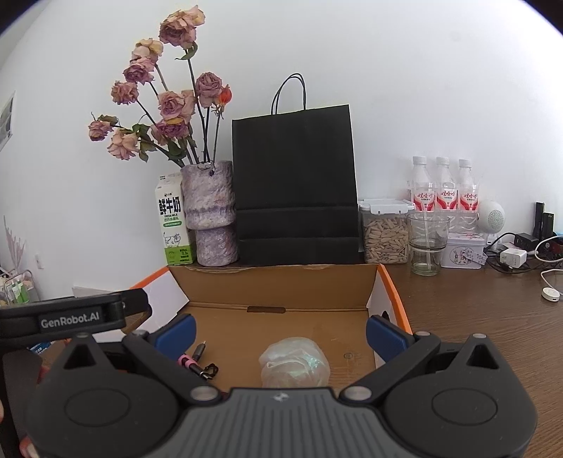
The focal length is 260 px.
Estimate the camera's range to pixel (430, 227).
45.4 cm
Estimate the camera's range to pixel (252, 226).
55.4 cm
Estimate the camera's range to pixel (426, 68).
44.8 cm
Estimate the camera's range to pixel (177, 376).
6.2 cm
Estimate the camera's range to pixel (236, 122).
50.8 cm
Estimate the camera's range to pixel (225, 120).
59.9 cm
